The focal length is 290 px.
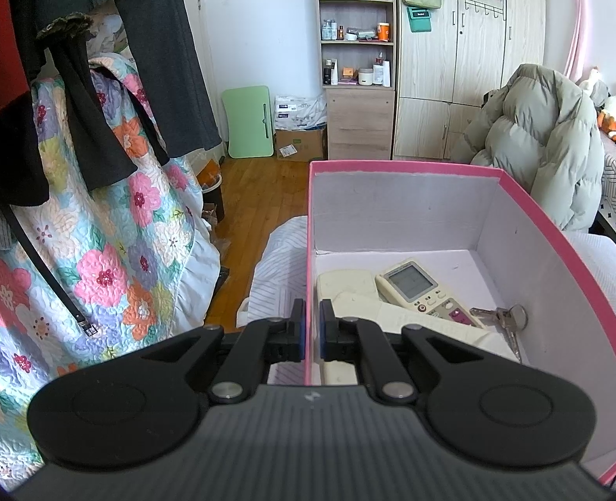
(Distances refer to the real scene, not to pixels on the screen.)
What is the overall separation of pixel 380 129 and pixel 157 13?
5.245ft

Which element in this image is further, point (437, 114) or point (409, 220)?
point (437, 114)

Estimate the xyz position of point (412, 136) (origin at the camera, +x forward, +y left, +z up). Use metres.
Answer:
(1.786, -0.709, 0.769)

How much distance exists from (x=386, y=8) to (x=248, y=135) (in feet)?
4.716

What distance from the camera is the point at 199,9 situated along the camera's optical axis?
4.664 feet

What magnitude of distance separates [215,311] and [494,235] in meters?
1.076

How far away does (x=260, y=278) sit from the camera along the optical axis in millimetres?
285

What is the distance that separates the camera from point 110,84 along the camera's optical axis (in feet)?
1.938

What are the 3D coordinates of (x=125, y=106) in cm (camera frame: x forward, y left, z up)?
(66.1, 54.3, 42.1)

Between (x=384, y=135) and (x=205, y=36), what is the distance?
4.939 ft

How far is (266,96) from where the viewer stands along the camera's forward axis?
1948 mm

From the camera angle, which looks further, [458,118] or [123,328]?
[458,118]

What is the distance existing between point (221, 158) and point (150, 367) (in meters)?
2.375

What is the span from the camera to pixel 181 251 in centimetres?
94.9

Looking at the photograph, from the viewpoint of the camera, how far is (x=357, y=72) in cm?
169.1

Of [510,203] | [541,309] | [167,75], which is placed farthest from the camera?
[167,75]

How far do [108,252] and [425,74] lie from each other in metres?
1.883

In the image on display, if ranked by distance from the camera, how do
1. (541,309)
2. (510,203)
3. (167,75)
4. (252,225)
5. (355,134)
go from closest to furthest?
(541,309)
(510,203)
(167,75)
(252,225)
(355,134)

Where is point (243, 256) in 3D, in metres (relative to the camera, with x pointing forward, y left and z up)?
(1.392, 0.311, -0.029)

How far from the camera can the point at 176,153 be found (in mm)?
780

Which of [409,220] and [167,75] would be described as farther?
[167,75]

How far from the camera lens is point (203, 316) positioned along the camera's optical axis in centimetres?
105.3

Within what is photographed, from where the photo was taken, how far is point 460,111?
1605mm
